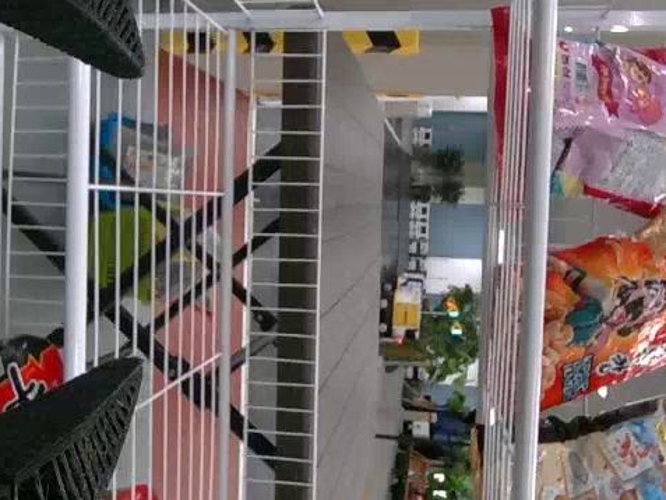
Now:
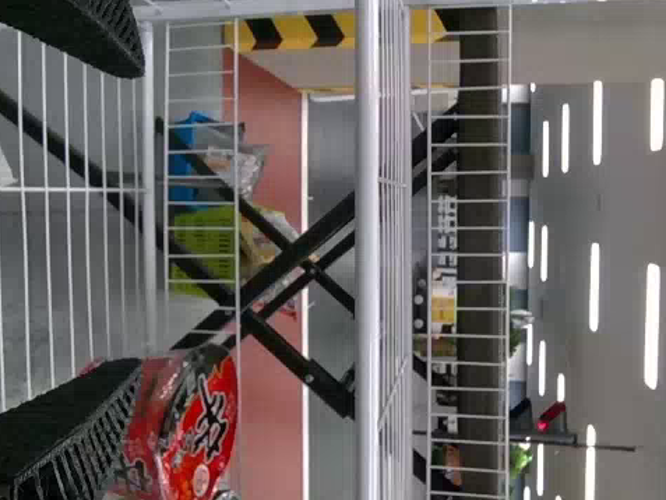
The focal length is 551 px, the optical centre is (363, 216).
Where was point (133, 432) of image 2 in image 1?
hidden
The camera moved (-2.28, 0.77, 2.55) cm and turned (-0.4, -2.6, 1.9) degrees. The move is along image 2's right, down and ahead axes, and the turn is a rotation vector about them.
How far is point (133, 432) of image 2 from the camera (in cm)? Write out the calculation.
In image 1: hidden, so can't triangulate
Depth ≈ 40.9 cm
